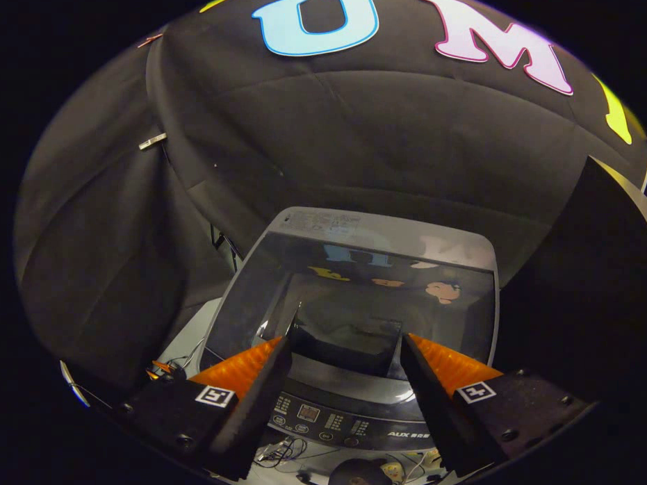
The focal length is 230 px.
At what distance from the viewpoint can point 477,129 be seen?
0.36m

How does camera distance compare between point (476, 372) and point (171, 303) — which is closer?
point (476, 372)

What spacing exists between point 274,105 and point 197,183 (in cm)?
48.1

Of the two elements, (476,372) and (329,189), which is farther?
(329,189)

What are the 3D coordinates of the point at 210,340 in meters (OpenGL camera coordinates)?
(-0.168, -0.157, -0.271)

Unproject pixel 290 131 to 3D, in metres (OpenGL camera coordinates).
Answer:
(-0.095, 0.337, -0.535)

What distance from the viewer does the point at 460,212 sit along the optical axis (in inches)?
21.07

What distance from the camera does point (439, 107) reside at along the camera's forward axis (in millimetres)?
358

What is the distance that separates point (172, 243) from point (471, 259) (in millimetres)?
1085

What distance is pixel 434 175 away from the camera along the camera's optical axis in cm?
49.2

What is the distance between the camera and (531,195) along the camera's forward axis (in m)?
0.40

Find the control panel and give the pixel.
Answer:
(340, 421)

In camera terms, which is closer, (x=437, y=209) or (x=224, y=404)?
(x=224, y=404)

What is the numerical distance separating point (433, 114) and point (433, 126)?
3.1cm

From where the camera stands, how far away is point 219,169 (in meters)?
0.73

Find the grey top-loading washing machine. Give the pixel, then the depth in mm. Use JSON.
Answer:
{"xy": [382, 231], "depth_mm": 317}

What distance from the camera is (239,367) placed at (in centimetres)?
10.1

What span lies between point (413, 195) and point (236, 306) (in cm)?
51.1

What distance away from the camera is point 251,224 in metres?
0.91
